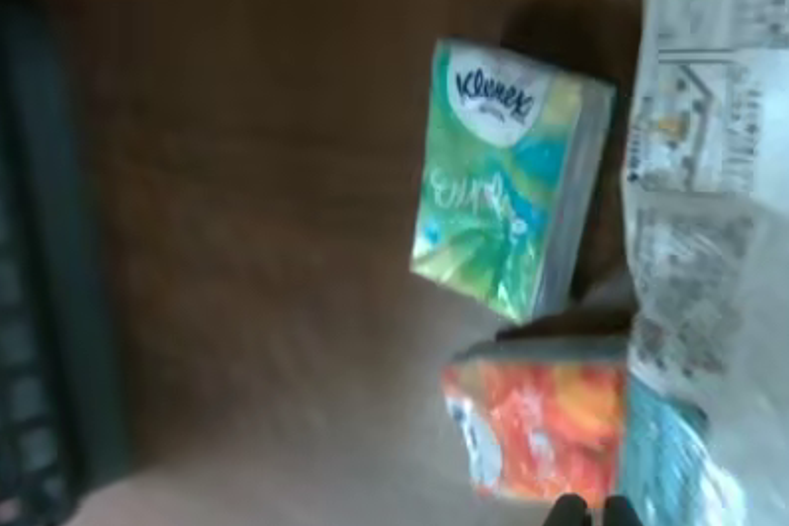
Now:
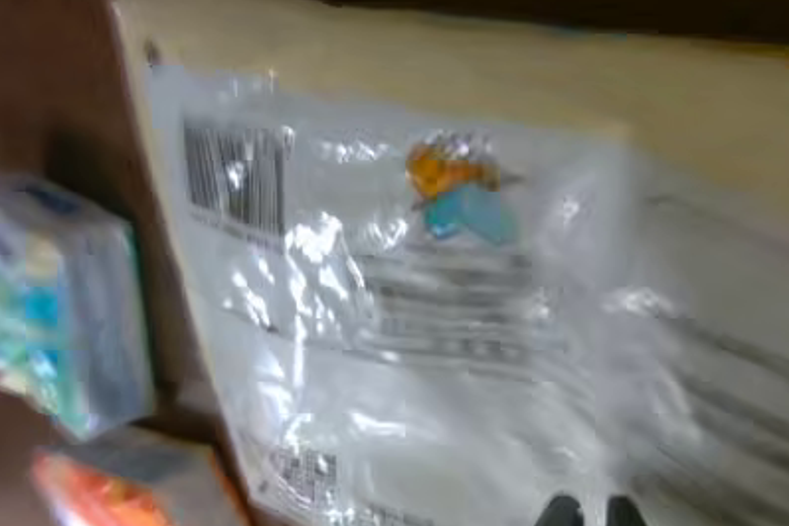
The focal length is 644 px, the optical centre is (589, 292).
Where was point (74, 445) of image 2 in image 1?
[478, 340]
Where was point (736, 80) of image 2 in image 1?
out of view
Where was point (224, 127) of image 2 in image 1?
out of view
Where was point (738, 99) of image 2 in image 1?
out of view
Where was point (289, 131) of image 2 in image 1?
out of view
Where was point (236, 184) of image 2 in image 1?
out of view
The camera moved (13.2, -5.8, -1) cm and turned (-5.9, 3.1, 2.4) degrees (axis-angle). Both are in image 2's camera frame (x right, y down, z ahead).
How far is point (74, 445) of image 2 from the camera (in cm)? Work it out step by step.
Match in image 1: (478, 340)
Lens distortion: small
With the camera's turn undone = (478, 340) rotated by (5.9, -3.1, -2.4) degrees = (443, 279)
Shift in x = 443 - 74 = 369 px
Pixels from centre = 443 - 589 = -146 px
Depth = (focal length · move right - pixels from centre · move ahead) / shift = (644 · 13.2 - (-146) · (-1)) / 369 = (8500.8 - 146) / 369 = 8354.8 / 369 = 22.6 cm
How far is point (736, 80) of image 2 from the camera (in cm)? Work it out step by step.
Match in image 1: out of view, so can't triangulate
Estimated depth ≈ 7.6 cm
